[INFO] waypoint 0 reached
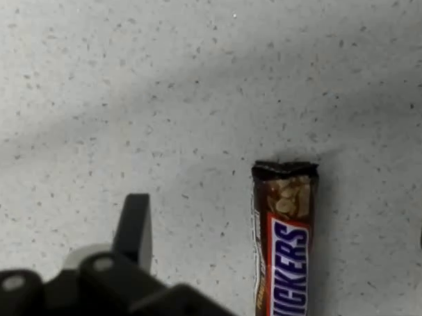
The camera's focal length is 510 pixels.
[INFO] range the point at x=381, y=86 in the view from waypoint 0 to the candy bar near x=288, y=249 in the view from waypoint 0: 9.6 centimetres.
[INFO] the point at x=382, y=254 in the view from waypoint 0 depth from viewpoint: 29.3 centimetres.
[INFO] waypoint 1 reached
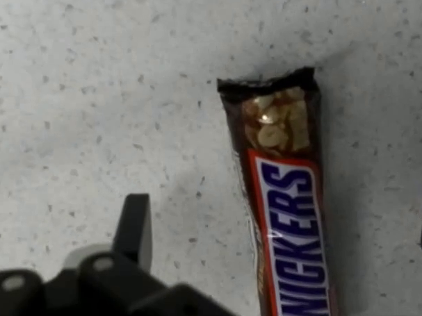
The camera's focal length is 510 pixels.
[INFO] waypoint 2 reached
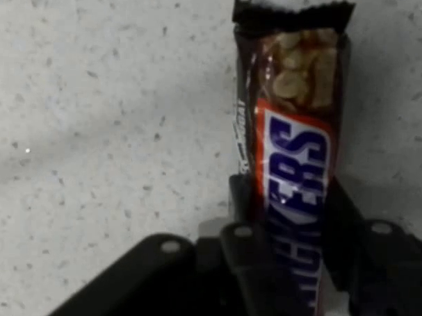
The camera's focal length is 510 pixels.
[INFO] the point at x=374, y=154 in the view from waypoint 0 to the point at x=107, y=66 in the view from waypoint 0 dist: 14.7 centimetres.
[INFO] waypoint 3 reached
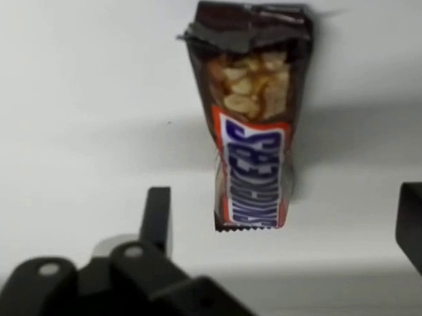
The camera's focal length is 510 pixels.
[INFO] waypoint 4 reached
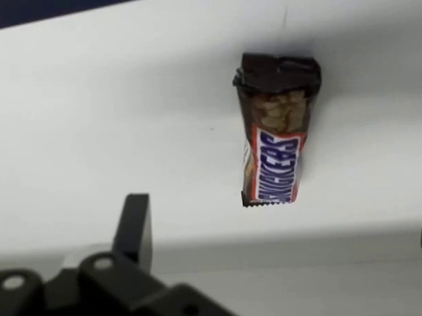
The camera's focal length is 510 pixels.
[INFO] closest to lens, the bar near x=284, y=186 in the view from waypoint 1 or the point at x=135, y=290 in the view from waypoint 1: The point at x=135, y=290 in the view from waypoint 1.
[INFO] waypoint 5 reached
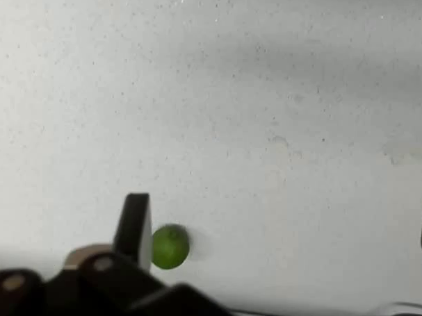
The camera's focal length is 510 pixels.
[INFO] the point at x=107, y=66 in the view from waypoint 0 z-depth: 24.6 centimetres.
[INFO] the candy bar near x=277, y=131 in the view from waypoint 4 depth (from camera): 21.4 centimetres.
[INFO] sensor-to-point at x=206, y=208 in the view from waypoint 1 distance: 20.3 centimetres.
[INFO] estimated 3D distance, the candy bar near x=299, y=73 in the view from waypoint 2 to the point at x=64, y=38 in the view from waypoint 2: 8.1 centimetres.
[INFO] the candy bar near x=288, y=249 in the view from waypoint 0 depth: 26.0 centimetres.
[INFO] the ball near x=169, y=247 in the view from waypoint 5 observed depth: 71.9 centimetres.
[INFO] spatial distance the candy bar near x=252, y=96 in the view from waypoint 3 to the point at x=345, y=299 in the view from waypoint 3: 22.8 centimetres.
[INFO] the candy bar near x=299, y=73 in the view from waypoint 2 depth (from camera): 13.4 centimetres.
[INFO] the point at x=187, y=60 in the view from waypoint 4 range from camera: 20.8 centimetres.
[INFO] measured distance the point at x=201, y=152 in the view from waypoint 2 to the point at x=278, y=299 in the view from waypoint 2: 9.1 centimetres.
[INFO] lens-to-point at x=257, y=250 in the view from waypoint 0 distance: 27.7 centimetres.
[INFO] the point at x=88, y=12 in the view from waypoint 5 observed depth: 55.6 centimetres.
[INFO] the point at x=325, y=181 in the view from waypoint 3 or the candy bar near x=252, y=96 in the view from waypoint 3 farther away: The point at x=325, y=181 in the view from waypoint 3.
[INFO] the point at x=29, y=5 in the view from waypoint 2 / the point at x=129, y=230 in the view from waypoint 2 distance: 8.6 centimetres.
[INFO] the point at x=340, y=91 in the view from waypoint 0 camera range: 26.0 centimetres.
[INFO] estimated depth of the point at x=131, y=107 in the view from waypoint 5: 62.3 centimetres.
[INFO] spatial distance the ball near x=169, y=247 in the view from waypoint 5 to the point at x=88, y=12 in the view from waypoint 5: 34.0 centimetres.
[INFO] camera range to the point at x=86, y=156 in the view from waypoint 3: 20.9 centimetres.
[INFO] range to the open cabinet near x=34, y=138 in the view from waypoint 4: 26.3 centimetres.
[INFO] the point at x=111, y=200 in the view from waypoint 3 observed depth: 24.0 centimetres.
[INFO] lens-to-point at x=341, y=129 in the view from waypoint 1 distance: 19.4 centimetres.
